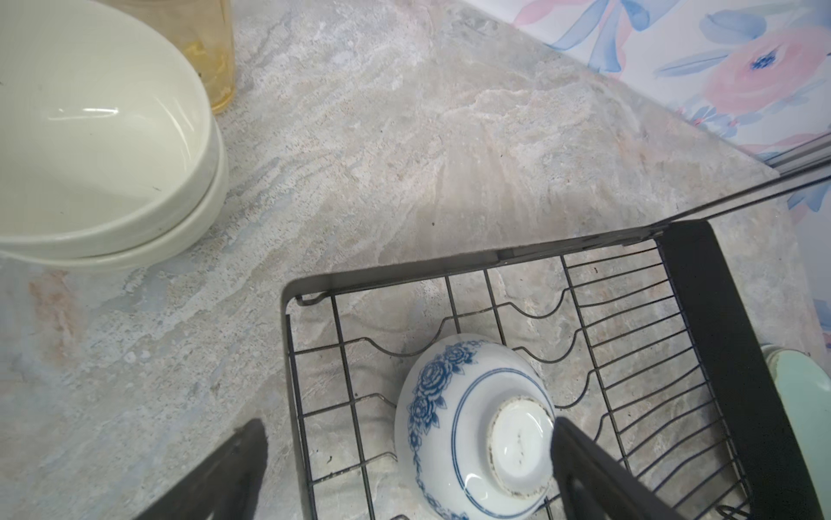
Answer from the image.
> Looking at this frame, should the TCP go left to align with the blue-and-white patterned bowl located at (472, 428)?
no
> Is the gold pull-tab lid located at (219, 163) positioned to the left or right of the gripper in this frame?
I can't find the gold pull-tab lid in this picture.
